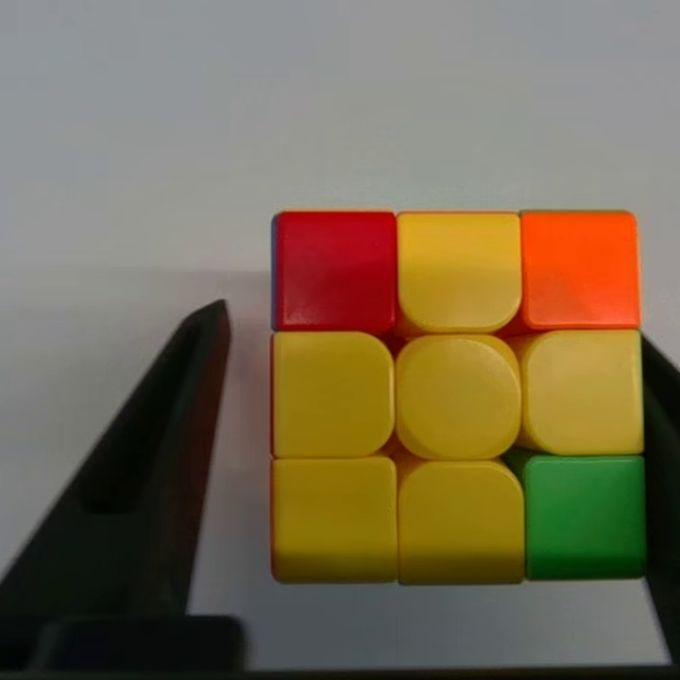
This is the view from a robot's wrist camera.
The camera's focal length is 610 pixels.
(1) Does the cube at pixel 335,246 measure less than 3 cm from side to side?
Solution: Yep
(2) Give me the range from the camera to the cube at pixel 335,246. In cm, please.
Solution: 9.6 cm
